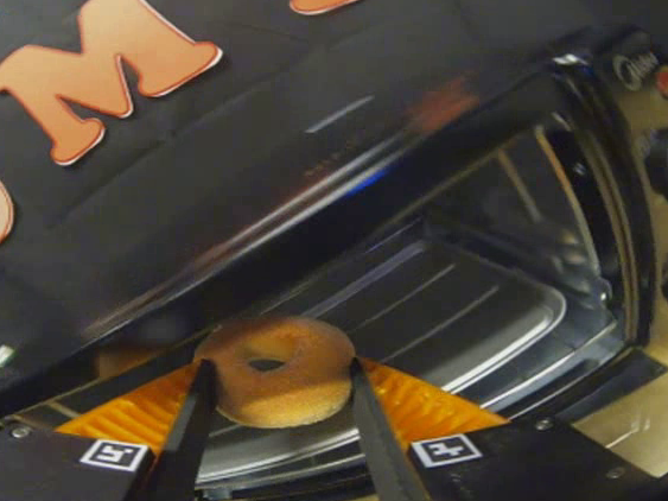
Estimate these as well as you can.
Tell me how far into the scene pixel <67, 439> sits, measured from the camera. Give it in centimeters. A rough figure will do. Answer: 6 cm.
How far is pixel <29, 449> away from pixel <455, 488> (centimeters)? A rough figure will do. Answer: 9 cm.
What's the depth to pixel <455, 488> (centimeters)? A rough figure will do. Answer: 6 cm.
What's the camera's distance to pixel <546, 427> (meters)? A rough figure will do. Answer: 0.08 m.
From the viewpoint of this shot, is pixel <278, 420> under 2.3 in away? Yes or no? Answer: No.
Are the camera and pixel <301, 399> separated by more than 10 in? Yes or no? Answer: No.
